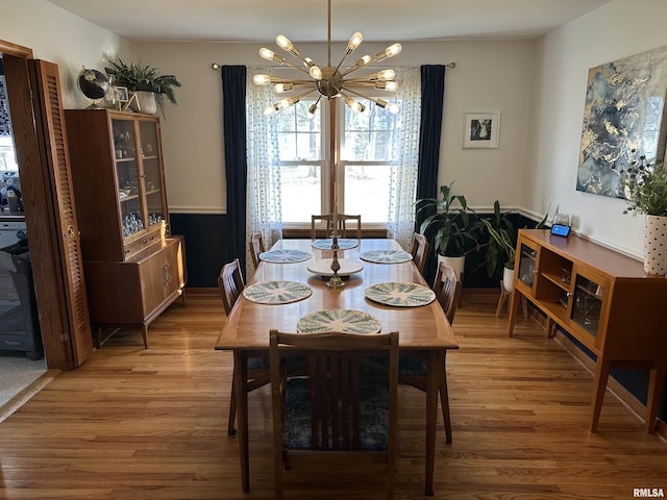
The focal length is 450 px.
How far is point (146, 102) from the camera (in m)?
3.645
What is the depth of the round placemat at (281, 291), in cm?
236.5
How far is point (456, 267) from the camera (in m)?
4.180
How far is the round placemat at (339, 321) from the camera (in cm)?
196.7
